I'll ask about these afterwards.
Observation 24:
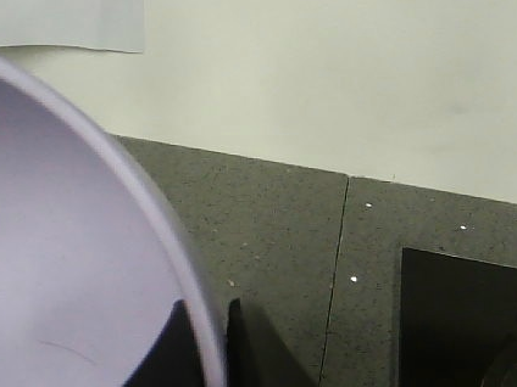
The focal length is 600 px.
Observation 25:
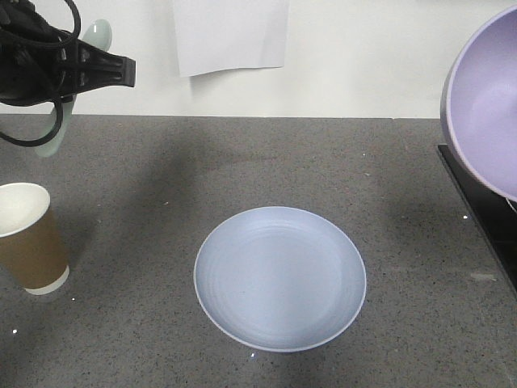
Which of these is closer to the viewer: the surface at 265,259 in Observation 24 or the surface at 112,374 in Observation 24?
surface at 112,374 in Observation 24
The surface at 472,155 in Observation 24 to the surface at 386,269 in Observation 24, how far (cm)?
16.0
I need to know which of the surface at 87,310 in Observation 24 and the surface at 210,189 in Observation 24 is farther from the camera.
surface at 210,189 in Observation 24
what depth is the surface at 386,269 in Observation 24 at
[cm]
58.2
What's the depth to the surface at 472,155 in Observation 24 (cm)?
64.2
